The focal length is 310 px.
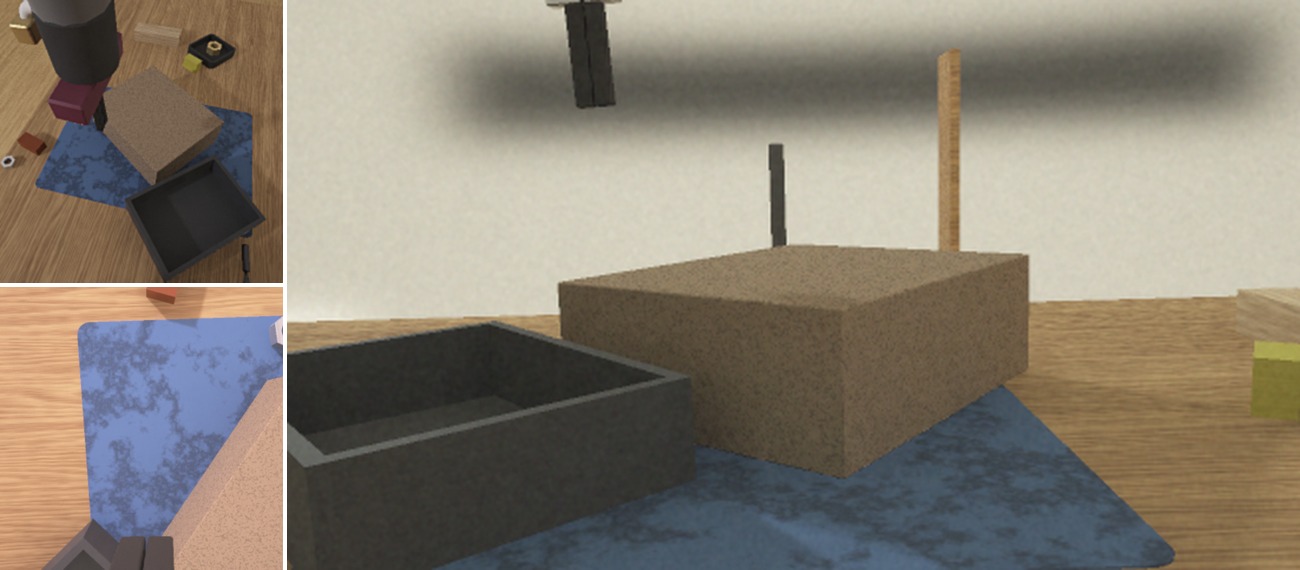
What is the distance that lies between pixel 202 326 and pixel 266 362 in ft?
0.251

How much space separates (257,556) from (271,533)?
0.073 feet

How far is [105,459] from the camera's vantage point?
324 millimetres

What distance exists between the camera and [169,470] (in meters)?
0.323

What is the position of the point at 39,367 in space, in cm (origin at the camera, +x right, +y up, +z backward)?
(-10.0, 6.0, -32.1)

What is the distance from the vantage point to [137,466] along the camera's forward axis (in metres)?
0.323

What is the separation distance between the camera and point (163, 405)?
318 mm

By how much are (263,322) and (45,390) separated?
0.762 ft

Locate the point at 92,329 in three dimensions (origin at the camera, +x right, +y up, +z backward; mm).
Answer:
(-48, 99, -315)

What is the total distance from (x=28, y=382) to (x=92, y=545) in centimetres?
16.9

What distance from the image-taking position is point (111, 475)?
32.5 cm

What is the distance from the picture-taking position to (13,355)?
0.321 m

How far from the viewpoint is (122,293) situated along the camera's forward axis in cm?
31.3

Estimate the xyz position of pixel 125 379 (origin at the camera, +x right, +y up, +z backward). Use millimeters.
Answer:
(-16, 49, -318)

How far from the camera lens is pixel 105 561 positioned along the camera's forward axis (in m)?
0.282

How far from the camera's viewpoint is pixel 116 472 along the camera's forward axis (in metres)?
0.324
